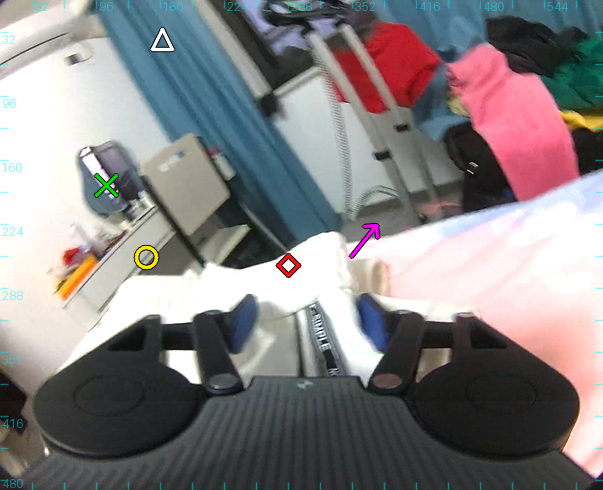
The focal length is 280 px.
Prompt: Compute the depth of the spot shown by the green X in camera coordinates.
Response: 130 centimeters

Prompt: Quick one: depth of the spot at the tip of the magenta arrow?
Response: 157 centimeters

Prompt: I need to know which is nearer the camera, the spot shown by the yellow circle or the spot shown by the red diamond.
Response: The spot shown by the red diamond

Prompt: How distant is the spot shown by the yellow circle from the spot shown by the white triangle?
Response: 126 centimeters

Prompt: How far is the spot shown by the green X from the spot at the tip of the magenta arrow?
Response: 159 centimeters

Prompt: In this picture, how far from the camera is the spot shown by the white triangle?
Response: 118 centimeters

